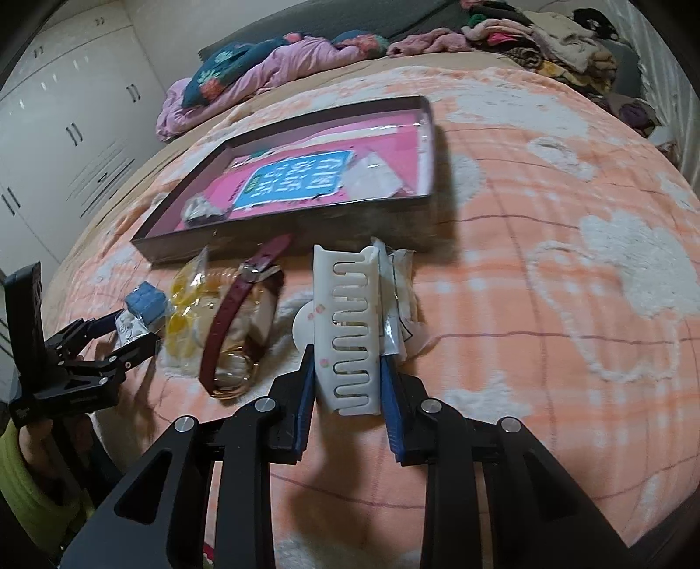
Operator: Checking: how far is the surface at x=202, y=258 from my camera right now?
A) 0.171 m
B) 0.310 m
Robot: A) 0.171 m
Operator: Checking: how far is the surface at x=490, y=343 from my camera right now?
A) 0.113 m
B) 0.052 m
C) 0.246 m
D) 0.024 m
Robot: A) 0.113 m
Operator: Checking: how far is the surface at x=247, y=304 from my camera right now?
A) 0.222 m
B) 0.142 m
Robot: B) 0.142 m
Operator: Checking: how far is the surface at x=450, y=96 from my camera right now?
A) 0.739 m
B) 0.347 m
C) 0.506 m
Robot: B) 0.347 m
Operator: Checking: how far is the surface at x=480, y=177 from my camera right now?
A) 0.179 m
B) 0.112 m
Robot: A) 0.179 m
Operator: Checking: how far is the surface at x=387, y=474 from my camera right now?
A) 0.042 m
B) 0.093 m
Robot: B) 0.093 m
